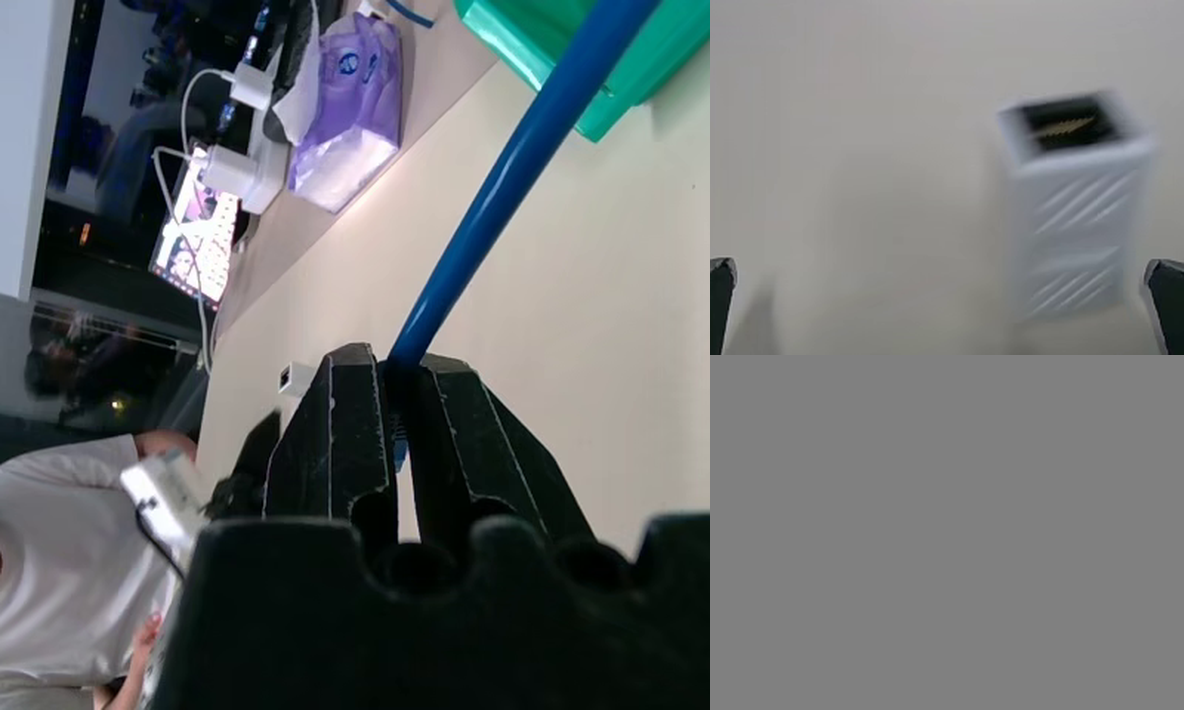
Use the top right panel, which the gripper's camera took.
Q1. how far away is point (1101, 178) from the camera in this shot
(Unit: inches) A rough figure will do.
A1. Roughly 4 inches.

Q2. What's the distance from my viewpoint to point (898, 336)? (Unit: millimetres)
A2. Roughly 110 millimetres.

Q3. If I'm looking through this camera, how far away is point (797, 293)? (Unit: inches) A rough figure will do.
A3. Roughly 5 inches.

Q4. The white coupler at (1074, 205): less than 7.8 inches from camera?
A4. Yes.

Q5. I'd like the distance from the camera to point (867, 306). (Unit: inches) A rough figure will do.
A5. Roughly 5 inches.

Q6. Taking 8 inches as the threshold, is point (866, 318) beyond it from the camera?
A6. No.

